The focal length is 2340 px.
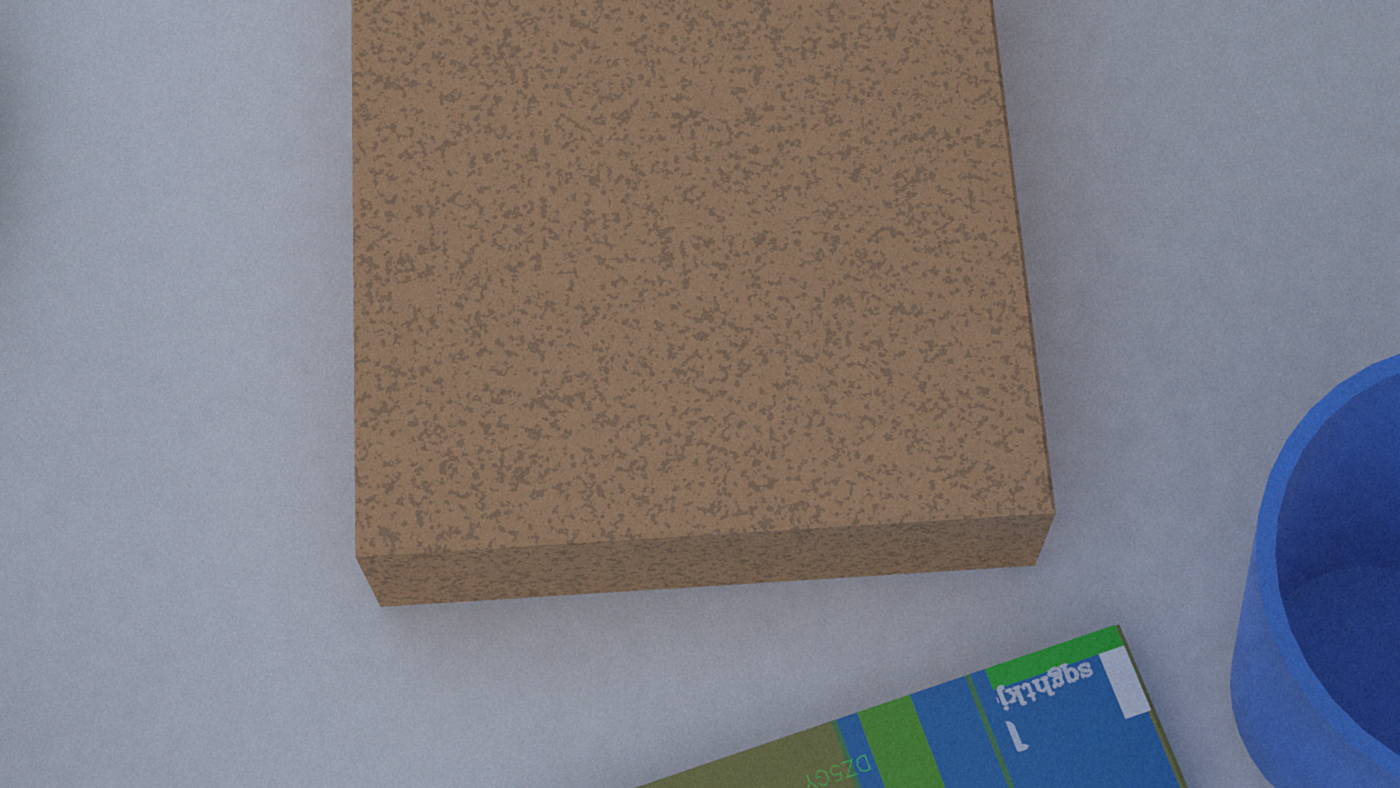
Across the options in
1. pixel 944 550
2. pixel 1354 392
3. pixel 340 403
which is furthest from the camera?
pixel 340 403

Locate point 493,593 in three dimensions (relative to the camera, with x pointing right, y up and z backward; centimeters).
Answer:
(-3.9, -3.7, -43.8)

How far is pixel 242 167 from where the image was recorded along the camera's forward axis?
18.78 inches

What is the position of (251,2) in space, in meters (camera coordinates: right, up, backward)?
(-0.094, 0.082, -0.491)

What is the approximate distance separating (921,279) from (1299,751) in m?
0.108

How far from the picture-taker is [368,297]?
16.93 inches

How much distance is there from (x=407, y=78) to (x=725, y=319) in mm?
79

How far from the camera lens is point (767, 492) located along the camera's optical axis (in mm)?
415

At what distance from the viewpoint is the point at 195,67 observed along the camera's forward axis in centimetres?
48.6

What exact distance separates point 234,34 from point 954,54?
5.98 inches

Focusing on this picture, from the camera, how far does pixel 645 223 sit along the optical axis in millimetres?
435

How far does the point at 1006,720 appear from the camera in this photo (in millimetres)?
422

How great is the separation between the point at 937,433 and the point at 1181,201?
0.290ft

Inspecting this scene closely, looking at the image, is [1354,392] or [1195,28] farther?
[1195,28]

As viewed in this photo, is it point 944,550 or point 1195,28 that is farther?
point 1195,28

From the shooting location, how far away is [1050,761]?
0.419 meters

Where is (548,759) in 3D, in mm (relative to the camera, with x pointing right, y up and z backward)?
(-28, -67, -431)

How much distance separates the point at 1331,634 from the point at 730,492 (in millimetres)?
116

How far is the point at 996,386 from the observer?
422 mm

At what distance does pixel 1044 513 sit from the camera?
1.357 ft

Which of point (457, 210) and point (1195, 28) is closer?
point (457, 210)

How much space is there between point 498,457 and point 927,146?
10.0 cm

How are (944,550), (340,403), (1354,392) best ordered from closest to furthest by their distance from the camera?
(1354,392), (944,550), (340,403)
